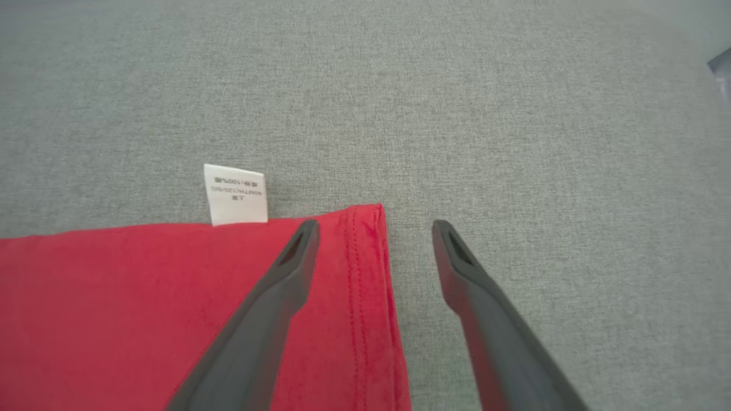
Between the surface at column 602, row 88 and the surface at column 366, row 363, the nearer to the camera turns out to be the surface at column 366, row 363.
When the surface at column 129, row 264 and the surface at column 492, row 24 are compared by camera distance, the farther is the surface at column 492, row 24.
From the look of it, the surface at column 58, row 39 is 7.0 inches from the camera.
The distance between the lens and the surface at column 283, row 32 is 7.3 inches.
The distance from the camera to the surface at column 571, row 324 comes out to 5.7 inches.
